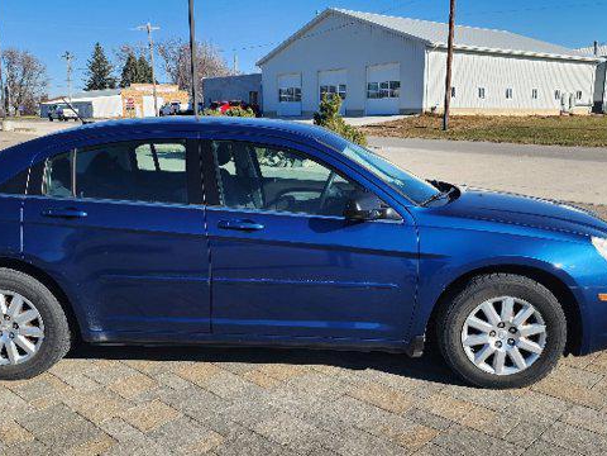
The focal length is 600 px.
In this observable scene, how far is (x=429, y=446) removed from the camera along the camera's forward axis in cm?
297

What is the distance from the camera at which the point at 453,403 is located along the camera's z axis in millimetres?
3405

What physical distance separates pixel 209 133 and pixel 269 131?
37 cm

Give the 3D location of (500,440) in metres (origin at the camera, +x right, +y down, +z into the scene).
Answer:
(0.97, 1.05, 3.04)

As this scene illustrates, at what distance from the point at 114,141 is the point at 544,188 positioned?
32.8 ft

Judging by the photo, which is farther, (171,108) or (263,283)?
(171,108)

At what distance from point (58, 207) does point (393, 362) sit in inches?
90.7

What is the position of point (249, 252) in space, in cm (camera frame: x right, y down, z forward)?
(-30, 14, 337)

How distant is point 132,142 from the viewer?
11.9 feet

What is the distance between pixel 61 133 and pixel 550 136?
25523 millimetres

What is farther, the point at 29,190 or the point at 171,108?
the point at 171,108

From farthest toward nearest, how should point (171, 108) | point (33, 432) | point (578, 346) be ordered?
point (171, 108) > point (578, 346) > point (33, 432)

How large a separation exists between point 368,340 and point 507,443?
90 centimetres

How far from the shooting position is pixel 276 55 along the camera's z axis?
4917 cm

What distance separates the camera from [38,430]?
3.04 m

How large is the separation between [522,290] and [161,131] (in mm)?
2302

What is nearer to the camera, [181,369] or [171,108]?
[181,369]

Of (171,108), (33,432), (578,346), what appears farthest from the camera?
(171,108)

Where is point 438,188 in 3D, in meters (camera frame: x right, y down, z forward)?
(0.96, -0.28, 4.35)

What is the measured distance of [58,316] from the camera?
3.53 metres

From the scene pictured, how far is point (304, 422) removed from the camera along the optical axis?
3.17 metres

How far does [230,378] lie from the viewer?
368 centimetres

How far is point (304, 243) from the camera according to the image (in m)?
3.35
